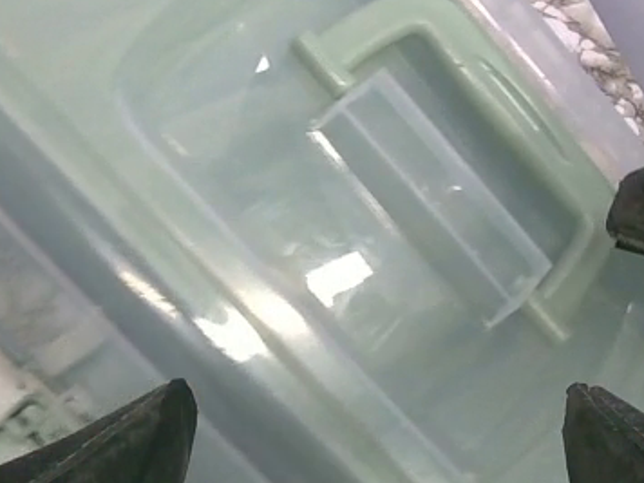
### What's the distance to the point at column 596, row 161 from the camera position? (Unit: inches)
10.2

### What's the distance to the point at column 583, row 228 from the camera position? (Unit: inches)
9.8

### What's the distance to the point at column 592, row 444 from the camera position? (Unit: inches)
4.7

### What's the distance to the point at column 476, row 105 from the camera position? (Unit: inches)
10.0

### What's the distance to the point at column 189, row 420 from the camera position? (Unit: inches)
5.9

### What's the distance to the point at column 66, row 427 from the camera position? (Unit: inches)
13.8

